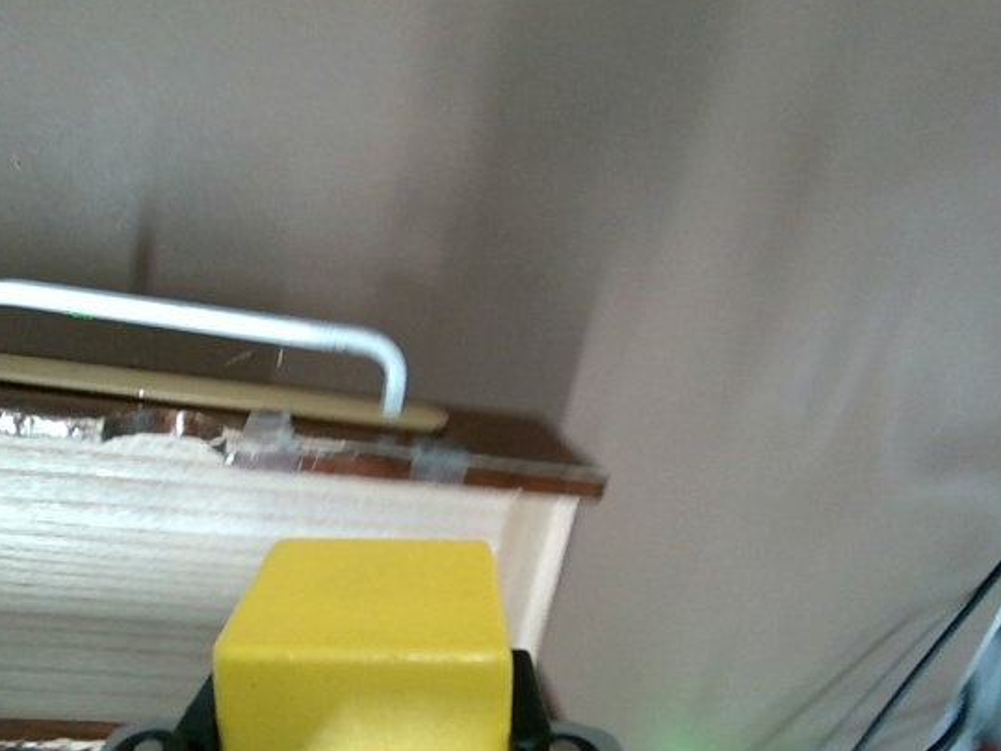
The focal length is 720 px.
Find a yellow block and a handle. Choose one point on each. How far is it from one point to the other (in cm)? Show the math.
Yellow block: pixel (363, 651), depth: about 12.3 cm
Handle: pixel (28, 294), depth: about 26.6 cm
Gap across the image: about 16.3 cm
Depth gap = 26.6 - 12.3 = 14.3 cm
Total distance = sqrt(gap across the image^2 + depth gap^2) = sqrt(16.3^2 + 14.3^2) = 21.7 cm
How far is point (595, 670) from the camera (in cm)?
55.7
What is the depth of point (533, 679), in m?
0.141
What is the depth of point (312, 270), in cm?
41.2
